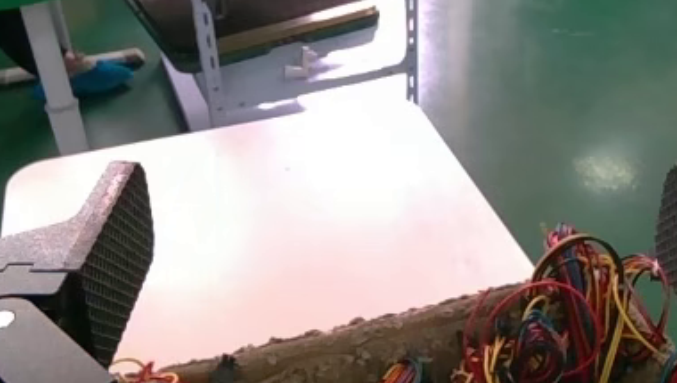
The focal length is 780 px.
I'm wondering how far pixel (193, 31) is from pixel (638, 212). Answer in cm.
108.6
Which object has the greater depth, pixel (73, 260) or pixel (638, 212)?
pixel (638, 212)
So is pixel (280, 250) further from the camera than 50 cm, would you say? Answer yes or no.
Yes
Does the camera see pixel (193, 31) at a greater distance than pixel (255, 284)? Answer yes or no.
Yes
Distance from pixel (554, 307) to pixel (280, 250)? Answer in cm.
52.5
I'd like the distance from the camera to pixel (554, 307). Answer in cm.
42.7
